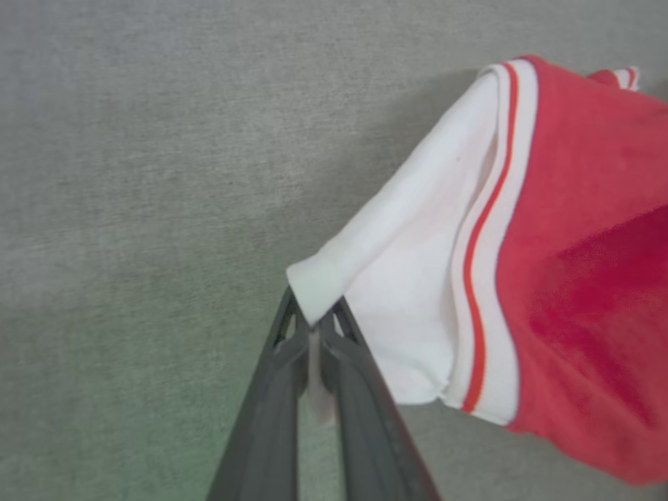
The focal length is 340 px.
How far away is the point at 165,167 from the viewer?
0.14 m

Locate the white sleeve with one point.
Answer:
(415, 292)

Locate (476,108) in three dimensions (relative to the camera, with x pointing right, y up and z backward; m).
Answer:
(0.056, 0.056, -0.133)

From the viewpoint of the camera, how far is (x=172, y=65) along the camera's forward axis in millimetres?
144

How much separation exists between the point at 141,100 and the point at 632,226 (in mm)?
221

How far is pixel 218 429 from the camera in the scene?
12.4 cm

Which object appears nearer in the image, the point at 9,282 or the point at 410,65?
the point at 9,282

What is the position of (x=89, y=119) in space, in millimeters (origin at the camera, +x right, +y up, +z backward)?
(-103, 55, -134)

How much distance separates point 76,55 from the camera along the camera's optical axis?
138 millimetres

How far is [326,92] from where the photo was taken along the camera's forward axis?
156 millimetres

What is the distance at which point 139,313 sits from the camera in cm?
12.5

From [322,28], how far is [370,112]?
0.161 ft

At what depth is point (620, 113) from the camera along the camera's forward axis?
0.15m

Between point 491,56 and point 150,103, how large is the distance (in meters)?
0.17

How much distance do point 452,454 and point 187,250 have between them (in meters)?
0.13

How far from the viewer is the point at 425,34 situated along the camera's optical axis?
0.17 meters
